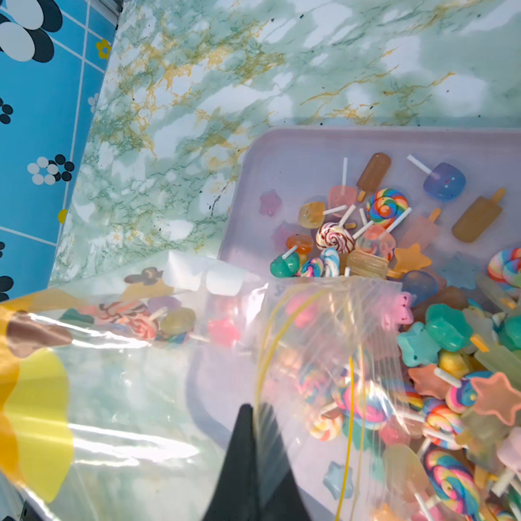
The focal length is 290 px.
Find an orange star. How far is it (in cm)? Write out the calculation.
Pixel: (500, 400)
Endpoints: (482, 414), (508, 380)
Apparent size = sqrt((508 - 482)^2 + (414 - 380)^2) = 43 px
Real size: about 1.9 cm
Distance from the camera = focal length * real size / apparent size = 290 * 1.9 / 43 = 12.8 cm
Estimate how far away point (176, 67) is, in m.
0.380
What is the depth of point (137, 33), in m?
0.445
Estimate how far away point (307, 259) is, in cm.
23.5
